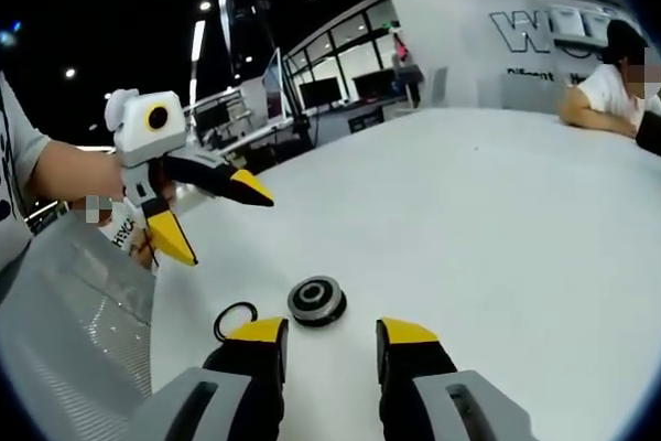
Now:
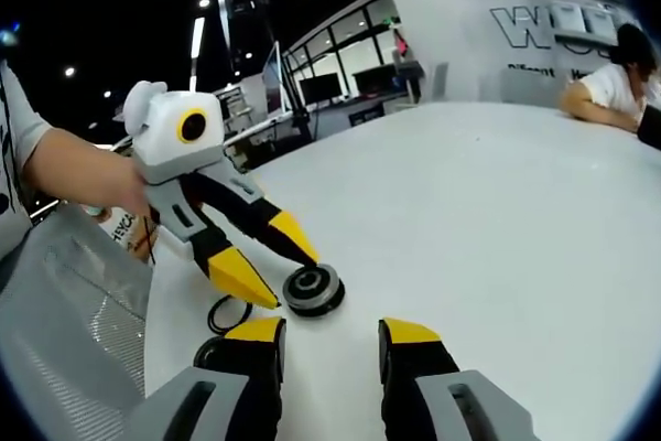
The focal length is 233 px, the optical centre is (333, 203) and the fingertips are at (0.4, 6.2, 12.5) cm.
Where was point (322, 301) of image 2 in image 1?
[325, 313]
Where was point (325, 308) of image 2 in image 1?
[328, 319]
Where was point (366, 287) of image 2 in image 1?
[367, 293]
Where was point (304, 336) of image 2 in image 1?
[307, 344]
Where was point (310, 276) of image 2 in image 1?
[313, 288]
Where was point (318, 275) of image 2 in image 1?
[322, 287]
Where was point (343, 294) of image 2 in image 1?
[345, 306]
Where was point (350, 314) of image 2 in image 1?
[352, 324]
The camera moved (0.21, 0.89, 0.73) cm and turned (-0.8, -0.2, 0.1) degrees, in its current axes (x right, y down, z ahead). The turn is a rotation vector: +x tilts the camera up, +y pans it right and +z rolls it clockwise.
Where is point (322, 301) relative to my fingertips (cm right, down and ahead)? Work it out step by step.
Same point in image 1: (325, 313)
Lens distortion: small
Corrected for the turn = (325, 313) rotated by (0.8, 0.2, -0.1) degrees = (326, 309)
Parallax in y = 309 - 301 = 8 px, too small to triangulate
Estimated depth ≈ 14.3 cm
Right of the camera ≈ -0.7 cm
Down from the camera ≈ 6.4 cm
From the fingertips = (right, down, depth) - fingertips = (-0.7, 6.4, 14.3) - (0.4, 6.2, 12.5) = (-1.1, 0.2, 1.8) cm
Would closing now pinch that exact spot? no
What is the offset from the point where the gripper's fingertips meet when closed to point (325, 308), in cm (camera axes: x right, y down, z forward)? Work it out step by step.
Same point in image 1: (328, 319)
Lens distortion: small
Corrected for the turn = (328, 319) rotated by (0.8, 0.2, -0.1) degrees = (329, 315)
Parallax in y = 315 - 308 = 7 px, too small to triangulate
Estimated depth ≈ 14.4 cm
Right of the camera ≈ -0.5 cm
Down from the camera ≈ 7.0 cm
From the fingertips = (right, down, depth) - fingertips = (-0.5, 7.0, 14.4) - (0.4, 6.2, 12.5) = (-0.9, 0.8, 1.9) cm
Would closing now pinch that exact spot? no
